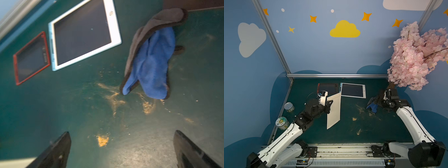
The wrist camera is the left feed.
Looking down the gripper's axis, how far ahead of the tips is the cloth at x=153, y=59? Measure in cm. I'd say 16.0 cm.
